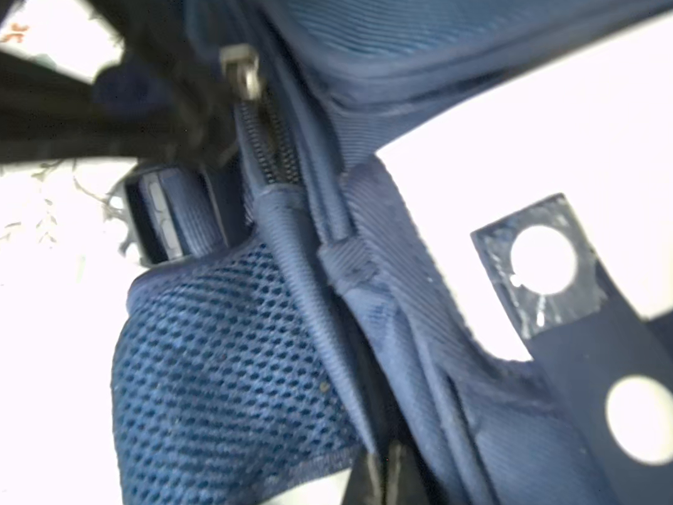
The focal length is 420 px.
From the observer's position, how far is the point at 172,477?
0.096m

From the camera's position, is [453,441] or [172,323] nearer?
[453,441]

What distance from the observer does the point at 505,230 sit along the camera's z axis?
3.52 inches

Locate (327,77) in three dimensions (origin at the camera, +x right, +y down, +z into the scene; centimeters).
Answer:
(-0.2, -4.2, 10.8)

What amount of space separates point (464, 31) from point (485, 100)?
18 mm

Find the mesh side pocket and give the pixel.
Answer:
(224, 383)

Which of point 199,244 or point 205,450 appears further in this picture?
point 199,244

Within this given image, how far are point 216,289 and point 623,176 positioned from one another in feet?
0.331

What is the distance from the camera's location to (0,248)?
0.677ft

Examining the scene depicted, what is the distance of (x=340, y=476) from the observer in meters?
0.097

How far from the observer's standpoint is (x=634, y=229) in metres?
0.084

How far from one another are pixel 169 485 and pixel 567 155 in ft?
0.359

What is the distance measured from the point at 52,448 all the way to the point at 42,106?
0.128 m

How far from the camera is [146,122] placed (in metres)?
0.116

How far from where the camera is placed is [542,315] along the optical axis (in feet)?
0.272

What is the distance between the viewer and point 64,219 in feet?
0.676

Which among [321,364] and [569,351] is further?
[321,364]

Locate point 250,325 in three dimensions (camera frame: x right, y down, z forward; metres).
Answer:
(-0.021, 0.017, 0.111)
